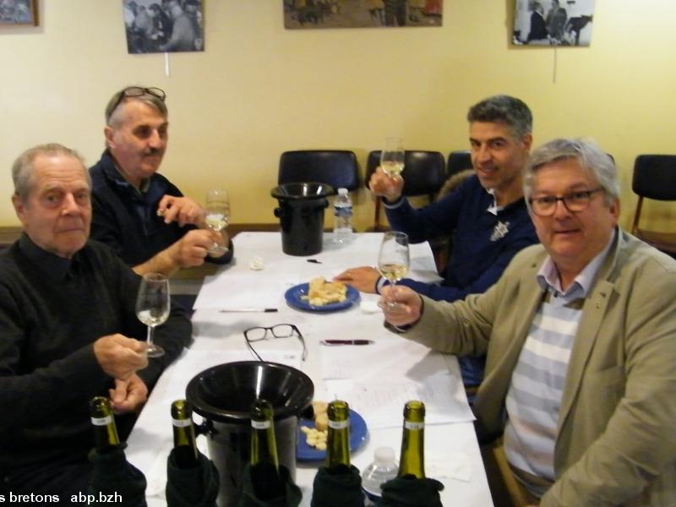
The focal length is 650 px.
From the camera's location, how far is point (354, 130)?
4269mm

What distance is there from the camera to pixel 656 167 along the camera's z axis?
13.3 feet

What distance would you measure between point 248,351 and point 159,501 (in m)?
0.64

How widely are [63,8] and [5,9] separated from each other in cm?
37

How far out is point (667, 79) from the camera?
4046mm

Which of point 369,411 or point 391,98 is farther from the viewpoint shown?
point 391,98

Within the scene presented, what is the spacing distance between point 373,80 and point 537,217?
2.82 meters

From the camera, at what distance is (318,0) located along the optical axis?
400 centimetres

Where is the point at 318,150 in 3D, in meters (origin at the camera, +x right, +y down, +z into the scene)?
(-0.12, -0.67, 4.23)

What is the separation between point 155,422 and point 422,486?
738 millimetres

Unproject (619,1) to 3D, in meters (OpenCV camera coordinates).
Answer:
(1.71, -1.53, 3.92)

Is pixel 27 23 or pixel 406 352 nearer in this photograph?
pixel 406 352

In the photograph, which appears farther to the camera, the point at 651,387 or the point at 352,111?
the point at 352,111

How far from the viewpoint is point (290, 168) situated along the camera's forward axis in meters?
4.17

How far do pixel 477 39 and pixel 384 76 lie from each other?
613 mm

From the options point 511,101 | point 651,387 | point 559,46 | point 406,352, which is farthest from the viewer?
point 559,46

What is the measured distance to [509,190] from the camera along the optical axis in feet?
7.61

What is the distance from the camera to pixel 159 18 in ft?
13.3

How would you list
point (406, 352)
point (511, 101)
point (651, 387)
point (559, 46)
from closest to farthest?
1. point (651, 387)
2. point (406, 352)
3. point (511, 101)
4. point (559, 46)

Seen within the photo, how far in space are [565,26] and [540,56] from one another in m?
0.22

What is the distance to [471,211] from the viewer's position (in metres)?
2.49

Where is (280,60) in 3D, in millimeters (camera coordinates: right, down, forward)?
(-371, -1237, 4147)

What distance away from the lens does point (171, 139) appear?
433cm
